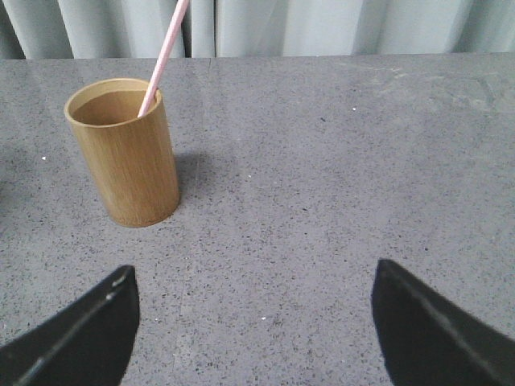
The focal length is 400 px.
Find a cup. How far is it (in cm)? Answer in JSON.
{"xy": [125, 148], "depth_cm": 33.6}
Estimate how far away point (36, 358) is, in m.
0.069
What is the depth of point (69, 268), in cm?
37.4
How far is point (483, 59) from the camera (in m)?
0.680
